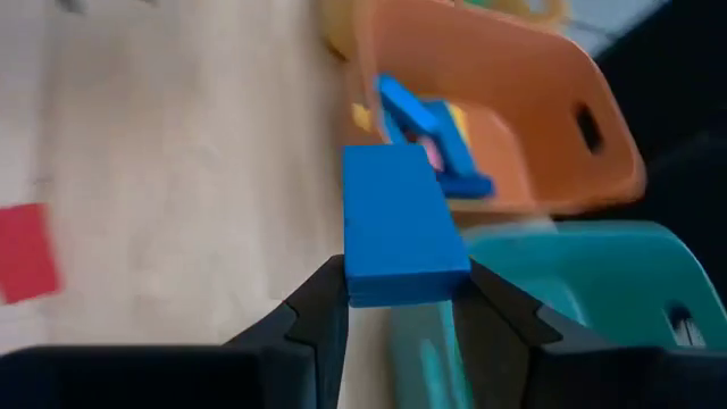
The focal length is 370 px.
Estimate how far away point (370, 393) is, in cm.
28.9
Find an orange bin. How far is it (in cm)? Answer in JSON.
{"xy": [468, 56], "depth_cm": 38.3}
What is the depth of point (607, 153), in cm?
36.9
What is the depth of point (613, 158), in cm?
36.2
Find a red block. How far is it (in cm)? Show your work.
Position in the image: (28, 273)
Edges: (12, 206), (32, 296)
Size in the image = sqrt((32 - 12)**2 + (296 - 206)**2) = 92 px
Real size ~ 6.0 cm
Distance from the camera = focal length * real size / size in the image = 370 * 6.0 / 92 = 24.1 cm
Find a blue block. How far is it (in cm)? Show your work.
Position in the image: (404, 253)
Edges: (344, 227), (451, 221)
Size in the image = sqrt((451 - 344)**2 + (227 - 221)**2) = 107 px
Real size ~ 2.8 cm
Distance from the camera = focal length * real size / size in the image = 370 * 2.8 / 107 = 9.7 cm
